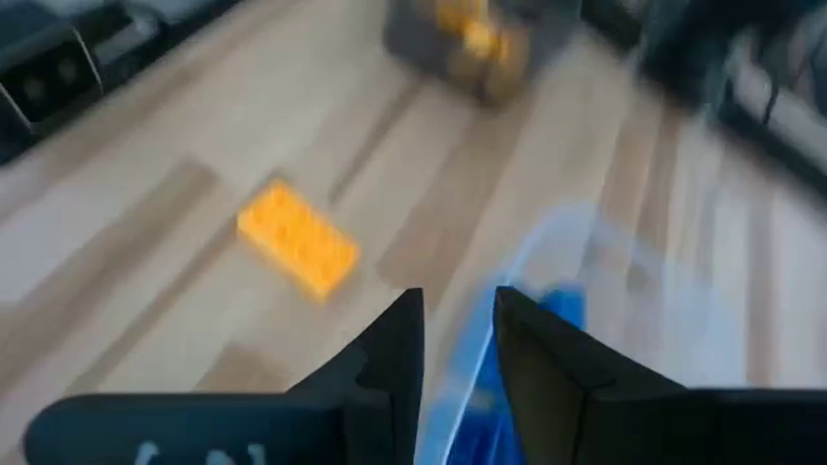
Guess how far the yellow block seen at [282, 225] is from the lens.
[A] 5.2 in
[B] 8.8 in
[B]
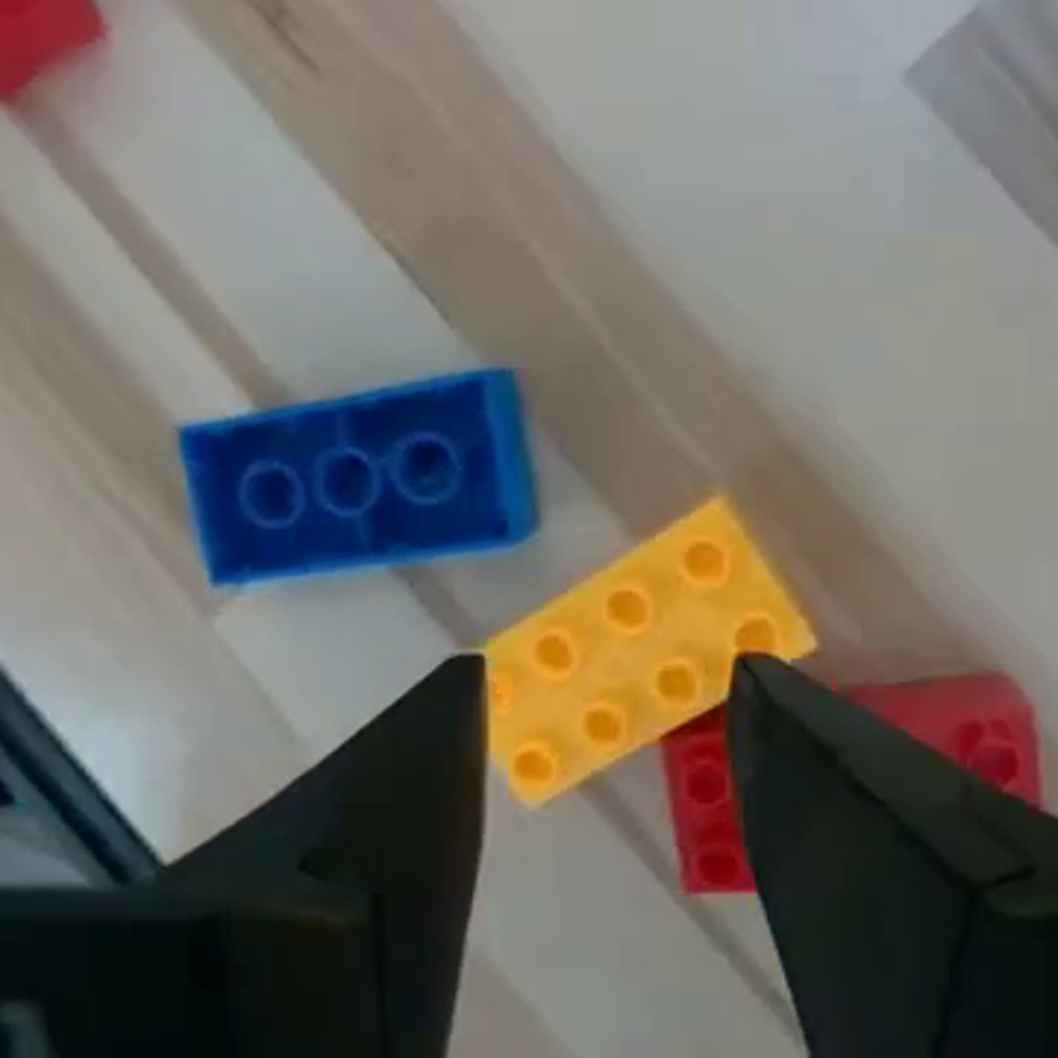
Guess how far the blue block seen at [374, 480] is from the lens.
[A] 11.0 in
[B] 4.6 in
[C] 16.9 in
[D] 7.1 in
[D]
